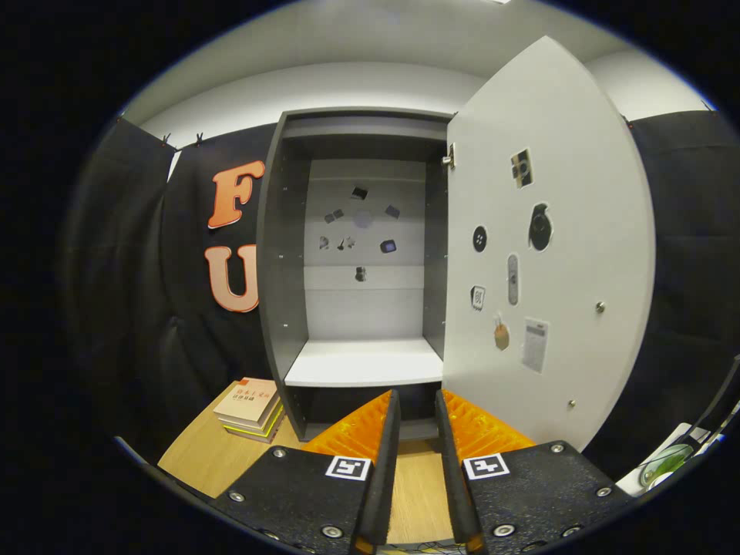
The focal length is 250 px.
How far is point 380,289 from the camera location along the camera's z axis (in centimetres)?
70.2

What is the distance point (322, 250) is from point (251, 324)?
44.8 centimetres

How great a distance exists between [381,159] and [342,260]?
37.0 centimetres

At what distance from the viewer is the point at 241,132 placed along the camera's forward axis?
805mm

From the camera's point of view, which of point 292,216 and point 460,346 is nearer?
point 460,346

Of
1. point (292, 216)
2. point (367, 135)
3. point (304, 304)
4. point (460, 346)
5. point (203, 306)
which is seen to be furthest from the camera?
point (203, 306)

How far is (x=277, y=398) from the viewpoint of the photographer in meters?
0.678

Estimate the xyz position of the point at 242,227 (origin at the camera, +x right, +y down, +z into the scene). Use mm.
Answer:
(-471, -209, 823)

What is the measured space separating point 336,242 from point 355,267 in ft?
0.322

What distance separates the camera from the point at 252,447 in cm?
49.2

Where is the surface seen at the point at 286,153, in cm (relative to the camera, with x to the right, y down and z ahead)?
(-18.4, -28.6, 44.1)

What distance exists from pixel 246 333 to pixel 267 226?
2.054 feet

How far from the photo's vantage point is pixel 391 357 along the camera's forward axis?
0.537 meters

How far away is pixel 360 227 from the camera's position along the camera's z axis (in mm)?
704

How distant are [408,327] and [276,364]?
0.411 m

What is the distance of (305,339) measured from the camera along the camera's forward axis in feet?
2.154

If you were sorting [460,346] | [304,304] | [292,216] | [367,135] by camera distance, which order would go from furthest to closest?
[304,304]
[292,216]
[367,135]
[460,346]

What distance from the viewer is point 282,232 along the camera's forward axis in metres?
0.501

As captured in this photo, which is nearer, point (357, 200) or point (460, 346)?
point (460, 346)

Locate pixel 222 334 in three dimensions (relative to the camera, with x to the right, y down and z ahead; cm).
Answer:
(-59.4, 23.9, 85.4)

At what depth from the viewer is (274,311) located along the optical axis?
446 millimetres

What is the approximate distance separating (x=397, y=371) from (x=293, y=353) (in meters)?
0.236

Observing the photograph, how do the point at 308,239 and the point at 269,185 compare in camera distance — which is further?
the point at 308,239
